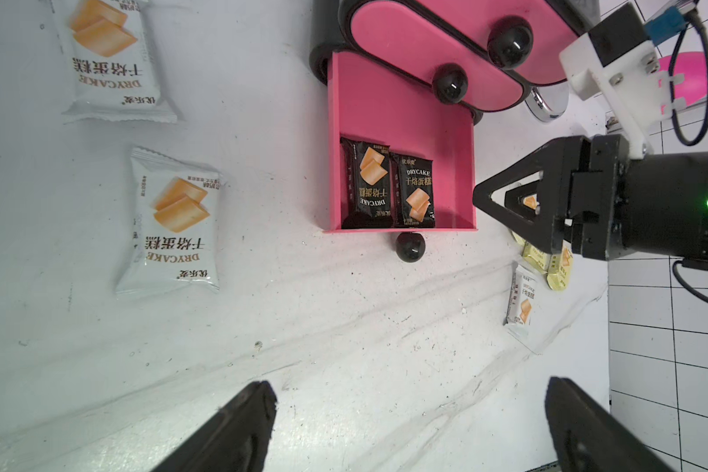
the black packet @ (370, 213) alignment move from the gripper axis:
0.024 m left; 0.029 m down
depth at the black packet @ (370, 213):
0.274 m
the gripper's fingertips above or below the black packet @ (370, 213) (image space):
below
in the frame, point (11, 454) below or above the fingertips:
below
